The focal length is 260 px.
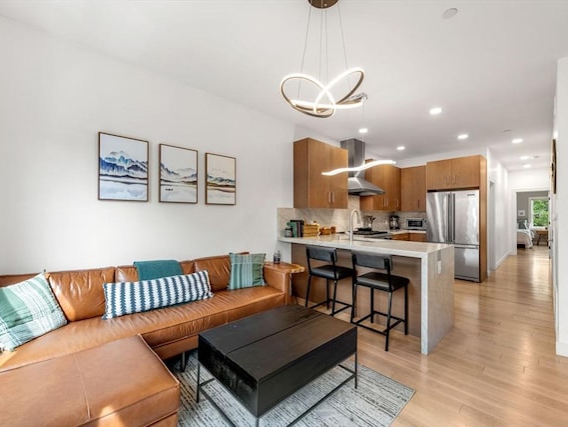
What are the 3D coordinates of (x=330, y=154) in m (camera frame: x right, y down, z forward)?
(0.80, -1.01, 4.39)

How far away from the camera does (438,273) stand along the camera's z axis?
109 inches

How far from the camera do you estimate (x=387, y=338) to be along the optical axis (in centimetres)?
253

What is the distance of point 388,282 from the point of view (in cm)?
260

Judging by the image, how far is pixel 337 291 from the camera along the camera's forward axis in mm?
3602

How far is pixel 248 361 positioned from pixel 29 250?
2107 mm

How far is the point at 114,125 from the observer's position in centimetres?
258

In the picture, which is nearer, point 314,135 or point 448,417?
point 448,417

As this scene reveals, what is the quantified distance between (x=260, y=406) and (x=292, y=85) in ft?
10.1

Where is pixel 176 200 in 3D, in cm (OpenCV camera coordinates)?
(-125, -15, 299)

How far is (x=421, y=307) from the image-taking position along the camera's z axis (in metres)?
2.60

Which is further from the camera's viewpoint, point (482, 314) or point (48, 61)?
point (482, 314)

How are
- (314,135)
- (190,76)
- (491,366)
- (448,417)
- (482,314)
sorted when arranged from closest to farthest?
(448,417) → (491,366) → (190,76) → (482,314) → (314,135)

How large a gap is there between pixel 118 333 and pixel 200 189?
179 cm

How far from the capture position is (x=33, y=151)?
7.20 feet

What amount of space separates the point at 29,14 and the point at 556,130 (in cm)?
501

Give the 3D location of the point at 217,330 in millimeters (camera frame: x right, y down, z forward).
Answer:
(-493, 861, 1910)

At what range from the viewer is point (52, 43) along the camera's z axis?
2287 millimetres

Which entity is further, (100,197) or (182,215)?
(182,215)

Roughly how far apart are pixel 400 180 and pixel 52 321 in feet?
22.5

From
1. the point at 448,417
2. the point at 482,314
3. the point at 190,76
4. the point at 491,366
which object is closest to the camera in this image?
the point at 448,417

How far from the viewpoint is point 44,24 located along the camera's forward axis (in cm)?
217

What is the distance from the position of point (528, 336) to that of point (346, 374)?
226cm
